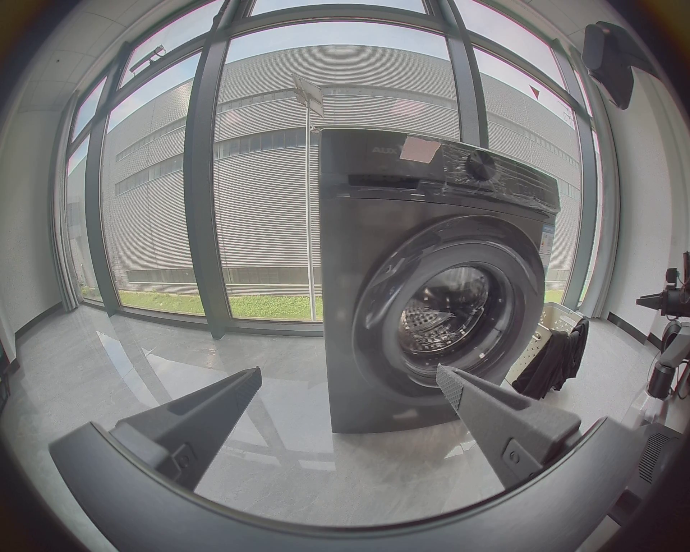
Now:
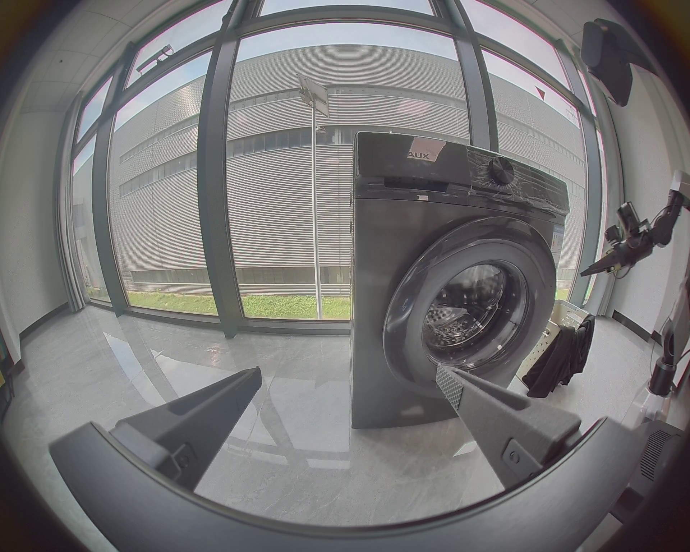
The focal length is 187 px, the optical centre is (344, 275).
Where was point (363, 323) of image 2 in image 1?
[335, 325]
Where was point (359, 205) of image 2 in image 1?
[327, 204]
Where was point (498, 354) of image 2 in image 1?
[480, 363]
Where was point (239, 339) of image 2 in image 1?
[227, 340]
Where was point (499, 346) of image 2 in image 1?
[482, 355]
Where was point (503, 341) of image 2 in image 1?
[486, 349]
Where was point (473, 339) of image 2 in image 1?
[454, 346]
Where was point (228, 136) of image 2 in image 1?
[220, 136]
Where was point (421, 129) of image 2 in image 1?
[415, 130]
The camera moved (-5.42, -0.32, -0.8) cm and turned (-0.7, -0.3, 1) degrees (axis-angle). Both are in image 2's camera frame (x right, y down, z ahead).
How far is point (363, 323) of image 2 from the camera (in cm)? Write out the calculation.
Match in image 1: (335, 325)
Lens distortion: small
Without the rotation = (335, 325) rotated by (0.7, 0.3, -1) degrees = (337, 323)
Disparity in x = 337 − 363 = -26 px
Pixels from centre = 337 − 344 = -7 px
Depth = (focal length × move right − pixels from centre × move ahead) / disparity = (187 × (-5.42) − (-7) × (-0.8)) / (-26) = (-1013.54 − 5.6) / (-26) = -1019.14 / (-26) = 39.2 cm
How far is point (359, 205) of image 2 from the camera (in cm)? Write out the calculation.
Match in image 1: (327, 204)
Lens distortion: small
Without the rotation = (327, 204) rotated by (0.7, 0.3, -1) degrees = (327, 202)
Disparity in x = 327 − 359 = -32 px
Pixels from centre = 327 − 344 = -17 px
Depth = (focal length × move right − pixels from centre × move ahead) / disparity = (187 × (-5.42) − (-17) × (-0.8)) / (-32) = (-1013.54 − 13.6) / (-32) = -1027.14 / (-32) = 32.1 cm
